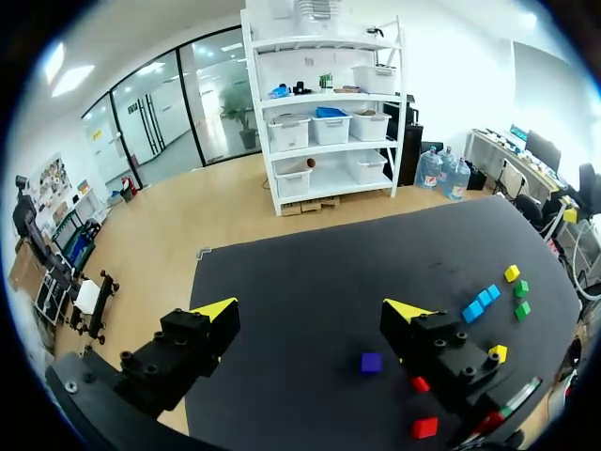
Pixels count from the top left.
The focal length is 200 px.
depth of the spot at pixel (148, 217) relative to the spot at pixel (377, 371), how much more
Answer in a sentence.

The distance from the camera to the spot at pixel (148, 217) exceeds that to the spot at pixel (377, 371) by 66.9 inches.

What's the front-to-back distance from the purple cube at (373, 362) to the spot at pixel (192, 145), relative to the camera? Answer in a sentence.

Depth-wise, the spot at pixel (192, 145) exceeds the purple cube at (373, 362) by 91.7 inches.

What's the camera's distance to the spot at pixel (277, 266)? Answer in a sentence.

Measured from the camera, the spot at pixel (277, 266) is 16.3 inches away.

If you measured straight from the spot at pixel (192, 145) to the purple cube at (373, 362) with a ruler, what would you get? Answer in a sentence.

The vector from the spot at pixel (192, 145) to the purple cube at (373, 362) has a length of 134.4 inches.

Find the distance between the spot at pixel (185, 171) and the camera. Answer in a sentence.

From where the picture was taken, the spot at pixel (185, 171) is about 110.6 inches away.

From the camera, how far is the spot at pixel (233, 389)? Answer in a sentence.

The photo places the spot at pixel (233, 389) at a depth of 8.7 inches.

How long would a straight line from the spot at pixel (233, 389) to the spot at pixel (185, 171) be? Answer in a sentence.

The distance of the spot at pixel (233, 389) from the spot at pixel (185, 171) is about 138.0 inches.

